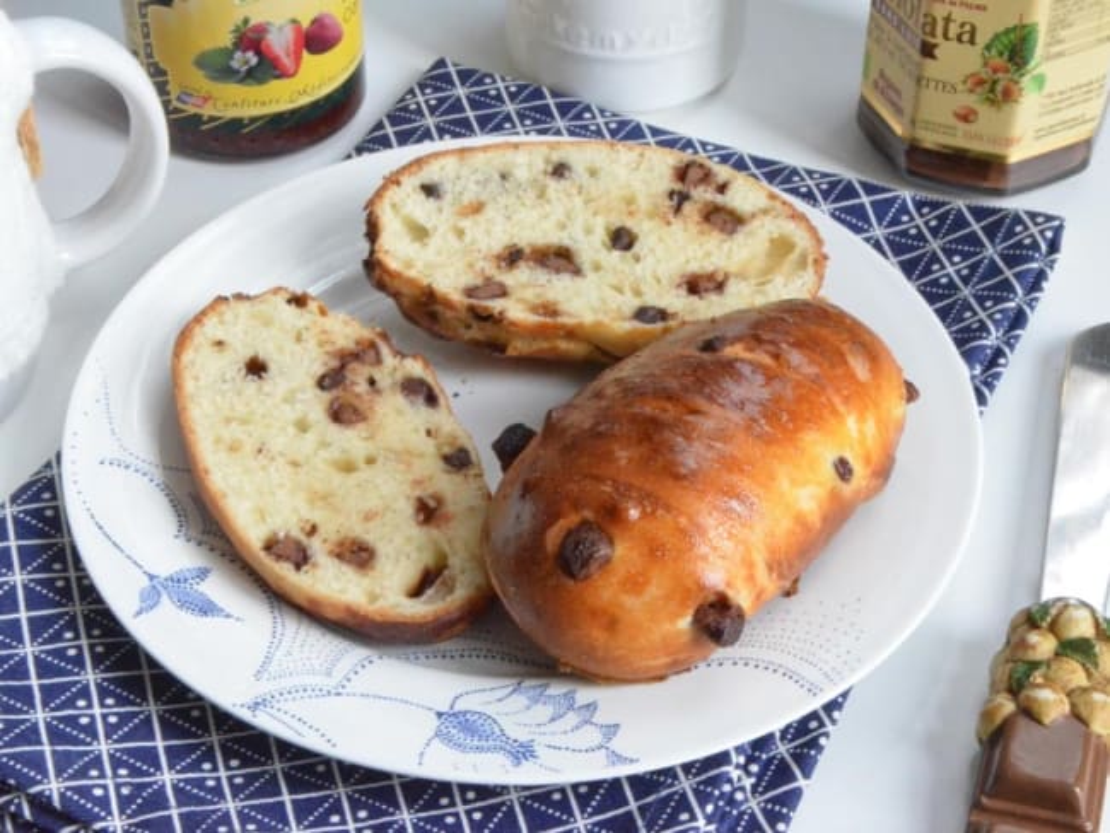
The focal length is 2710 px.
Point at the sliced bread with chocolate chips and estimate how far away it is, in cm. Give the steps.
Pixel: (581, 244)
Edges: (369, 241), (823, 251)
Apparent span = √((823 − 369)² + (251 − 241)²) = 454 px
Actual span ≈ 13.3 cm
Distance from the camera = focal length × actual span ÷ apparent span = 2710 × 13.3 ÷ 454 = 79.4 cm
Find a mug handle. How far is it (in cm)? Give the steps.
Pixel: (140, 133)
Edges: (86, 24), (123, 238)
Apparent span = √((123 − 86)² + (238 − 24)²) = 217 px
Actual span ≈ 6.2 cm
Distance from the camera = focal length × actual span ÷ apparent span = 2710 × 6.2 ÷ 217 = 77.4 cm
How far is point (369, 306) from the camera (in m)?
0.812
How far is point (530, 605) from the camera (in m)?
0.675
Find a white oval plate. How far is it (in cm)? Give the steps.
Pixel: (485, 664)
Edges: (69, 480), (936, 596)
Apparent span = √((936 − 69)² + (596 − 480)²) = 875 px
Actual span ≈ 22.9 cm
Distance from the camera = focal length × actual span ÷ apparent span = 2710 × 22.9 ÷ 875 = 70.9 cm
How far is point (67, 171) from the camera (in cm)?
87.5
